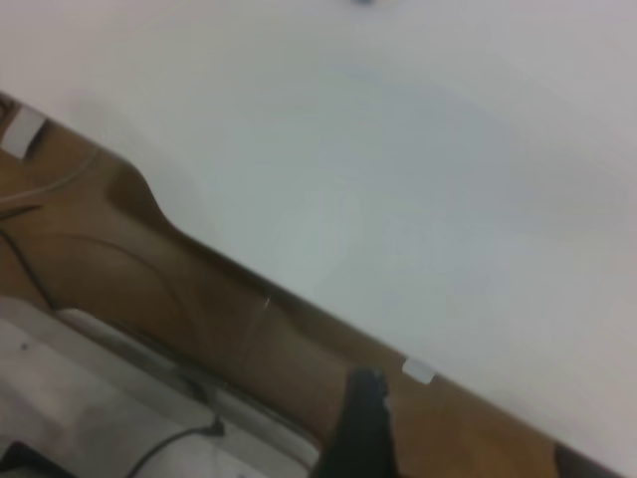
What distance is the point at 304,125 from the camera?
0.421 metres

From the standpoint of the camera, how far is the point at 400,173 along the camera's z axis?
0.412m

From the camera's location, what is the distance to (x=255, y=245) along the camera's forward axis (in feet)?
1.341

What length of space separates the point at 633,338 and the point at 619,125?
5.49 inches

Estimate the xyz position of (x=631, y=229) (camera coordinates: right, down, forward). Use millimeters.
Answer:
(206, -10, 396)

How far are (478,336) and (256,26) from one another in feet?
0.865

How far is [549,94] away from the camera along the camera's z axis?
413mm

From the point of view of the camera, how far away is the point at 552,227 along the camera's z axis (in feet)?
1.312

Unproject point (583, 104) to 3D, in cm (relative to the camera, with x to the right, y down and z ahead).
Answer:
(18.2, -9.4, 41.0)

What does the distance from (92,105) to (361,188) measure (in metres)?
0.199

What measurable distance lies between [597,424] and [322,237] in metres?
0.209

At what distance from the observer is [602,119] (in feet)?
1.337

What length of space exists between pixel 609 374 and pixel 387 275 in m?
0.151

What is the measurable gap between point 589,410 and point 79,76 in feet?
1.344

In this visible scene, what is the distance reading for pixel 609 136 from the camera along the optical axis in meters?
0.406

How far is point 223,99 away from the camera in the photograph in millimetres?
427

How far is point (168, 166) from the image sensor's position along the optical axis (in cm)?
42.1

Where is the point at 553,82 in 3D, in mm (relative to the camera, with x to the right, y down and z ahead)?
(163, -110, 414)
